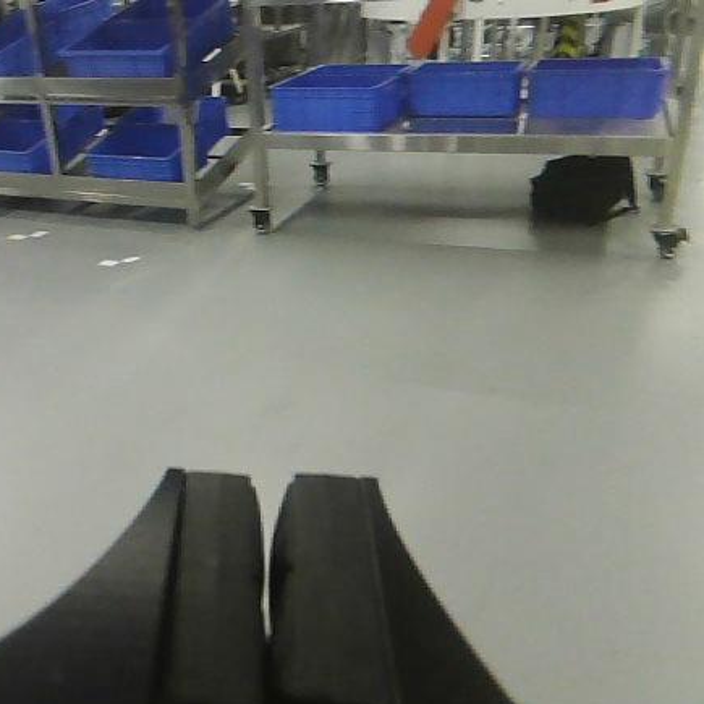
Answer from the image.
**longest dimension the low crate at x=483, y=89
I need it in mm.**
392 millimetres.

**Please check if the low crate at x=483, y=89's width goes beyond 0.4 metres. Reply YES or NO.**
NO.

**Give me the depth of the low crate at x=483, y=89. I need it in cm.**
287.3 centimetres.

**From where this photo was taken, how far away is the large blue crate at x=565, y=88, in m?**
2.780 metres.

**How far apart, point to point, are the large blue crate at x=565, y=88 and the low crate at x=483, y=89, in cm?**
27.5 centimetres.

